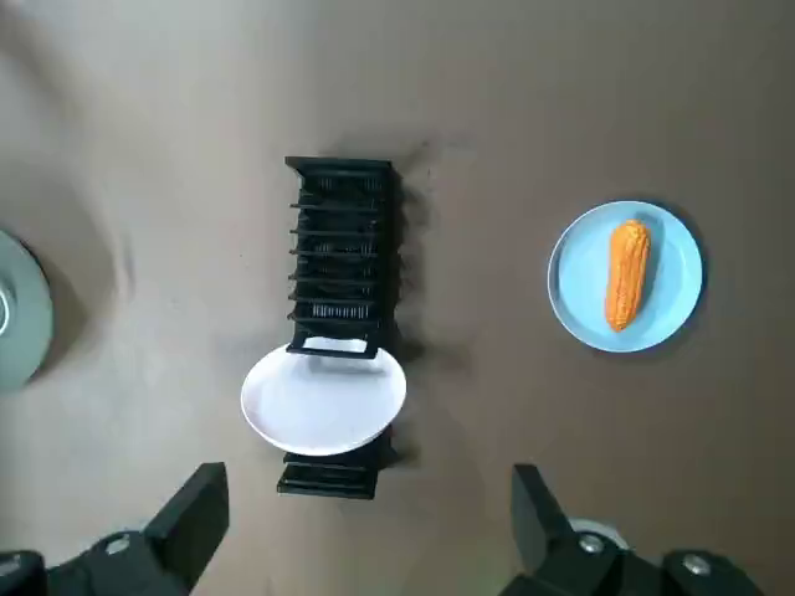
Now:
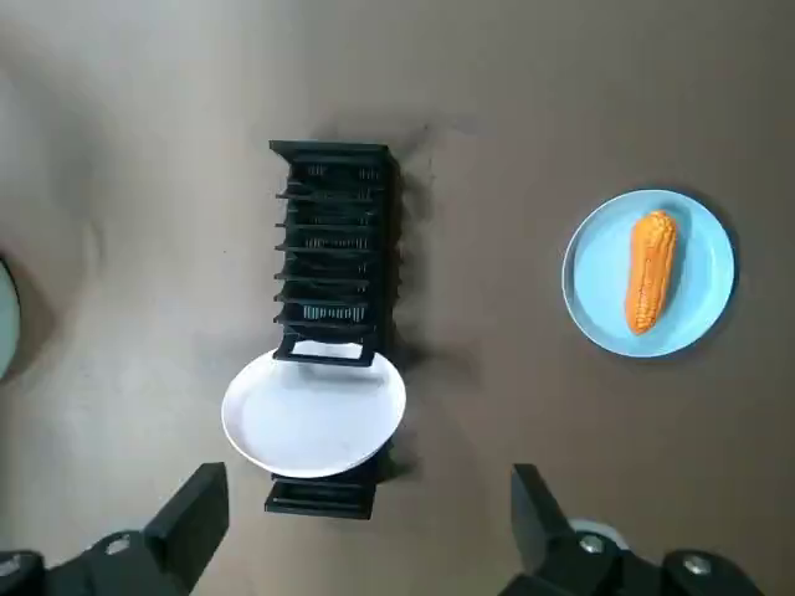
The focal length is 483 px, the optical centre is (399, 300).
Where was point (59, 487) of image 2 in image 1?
[84, 473]
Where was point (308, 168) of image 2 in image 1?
[319, 181]
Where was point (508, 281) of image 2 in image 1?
[499, 283]
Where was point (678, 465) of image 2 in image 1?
[656, 452]
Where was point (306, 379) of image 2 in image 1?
[315, 370]
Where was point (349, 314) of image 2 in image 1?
[355, 312]
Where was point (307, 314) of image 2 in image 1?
[316, 312]
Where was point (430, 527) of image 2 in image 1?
[428, 510]
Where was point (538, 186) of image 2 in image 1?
[526, 198]
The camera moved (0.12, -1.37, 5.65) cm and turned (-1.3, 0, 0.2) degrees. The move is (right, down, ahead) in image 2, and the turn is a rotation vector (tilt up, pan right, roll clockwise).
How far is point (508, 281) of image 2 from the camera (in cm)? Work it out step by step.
In image 1: (499, 283)
Lens distortion: small
With the camera's turn undone = (499, 283) rotated by (1.3, 0, -0.2) degrees = (499, 272)
Shift in x = 499 − 508 = -9 px, too small to triangulate
Estimated depth ≈ 55.6 cm
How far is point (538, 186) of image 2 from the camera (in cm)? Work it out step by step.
In image 1: (526, 198)
Lens distortion: small
With the camera's turn undone = (526, 198) rotated by (1.3, 0, -0.2) degrees = (526, 186)
Shift in x = 526 − 538 = -12 px
Pixels from centre = 526 − 399 = 127 px
Depth = (focal length × move right − pixels from centre × move ahead) ÷ shift = (483 × 0.12 − 127 × 5.65) ÷ (-12) = (57.96 − 717.55) ÷ (-12) = -659.59 ÷ (-12) = 55.0 cm
